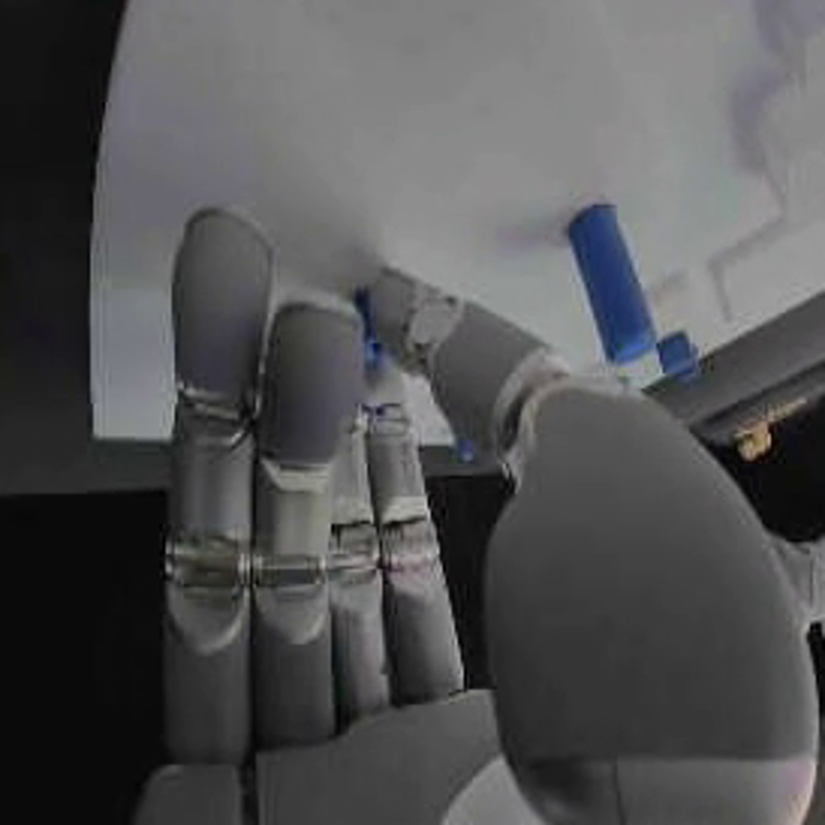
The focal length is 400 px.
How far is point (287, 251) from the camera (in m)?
0.10
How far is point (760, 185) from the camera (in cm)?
12.0
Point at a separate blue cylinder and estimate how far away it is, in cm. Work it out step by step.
Position in the image: (615, 296)
Opposite edges: (590, 209), (635, 359)
Span in the image = √((635 − 590)² + (359 − 209)²) = 157 px
True span ≈ 3.9 cm
Depth = focal length × true span ÷ span in the image = 400 × 3.9 ÷ 157 = 9.9 cm
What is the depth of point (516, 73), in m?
0.07
